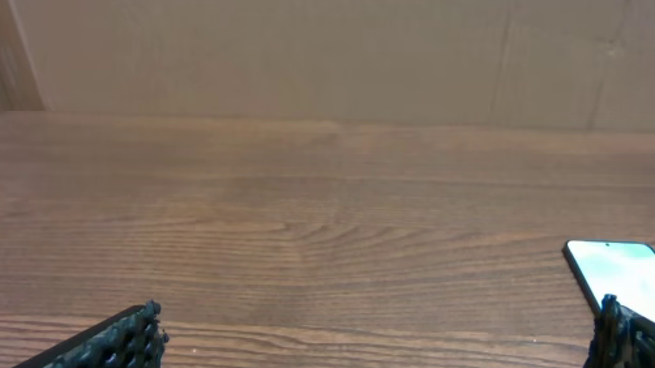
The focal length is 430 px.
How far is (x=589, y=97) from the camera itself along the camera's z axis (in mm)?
563

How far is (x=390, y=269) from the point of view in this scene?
13.75 inches

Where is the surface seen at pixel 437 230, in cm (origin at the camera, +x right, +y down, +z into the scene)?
(10.4, 4.4, 39.3)

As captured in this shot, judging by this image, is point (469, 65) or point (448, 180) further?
point (469, 65)

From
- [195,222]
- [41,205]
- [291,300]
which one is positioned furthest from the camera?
[41,205]

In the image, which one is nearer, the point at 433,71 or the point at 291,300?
the point at 291,300

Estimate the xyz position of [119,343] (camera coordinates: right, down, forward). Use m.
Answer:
(-0.039, 0.030, 0.083)

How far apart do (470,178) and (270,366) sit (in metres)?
0.304

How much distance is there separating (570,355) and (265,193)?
31.2cm

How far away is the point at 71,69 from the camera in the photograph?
63.7 centimetres

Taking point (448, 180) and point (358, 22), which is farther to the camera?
point (358, 22)

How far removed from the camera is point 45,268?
36.6 cm

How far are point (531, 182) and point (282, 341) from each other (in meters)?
0.330

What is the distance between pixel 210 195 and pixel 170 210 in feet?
0.140

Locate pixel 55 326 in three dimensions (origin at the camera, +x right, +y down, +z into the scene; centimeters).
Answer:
(-19.0, 10.0, 31.3)

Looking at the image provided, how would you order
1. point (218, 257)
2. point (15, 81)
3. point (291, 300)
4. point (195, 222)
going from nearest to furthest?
point (291, 300) < point (218, 257) < point (195, 222) < point (15, 81)

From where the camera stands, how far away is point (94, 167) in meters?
0.515

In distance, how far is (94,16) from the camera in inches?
23.39

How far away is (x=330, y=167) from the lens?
50.1 centimetres

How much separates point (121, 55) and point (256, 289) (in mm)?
449

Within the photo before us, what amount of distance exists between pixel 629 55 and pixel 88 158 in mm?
708

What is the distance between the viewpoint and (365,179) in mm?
478

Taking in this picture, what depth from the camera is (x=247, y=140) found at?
570 mm
